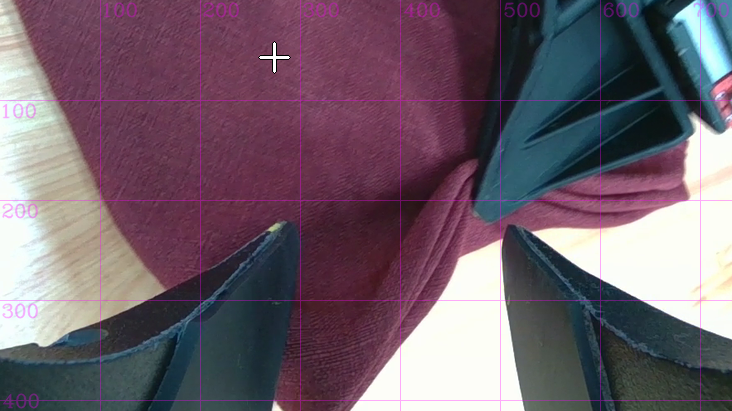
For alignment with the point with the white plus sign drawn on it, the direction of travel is left.
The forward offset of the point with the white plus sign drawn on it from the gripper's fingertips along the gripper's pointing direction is 6 cm.
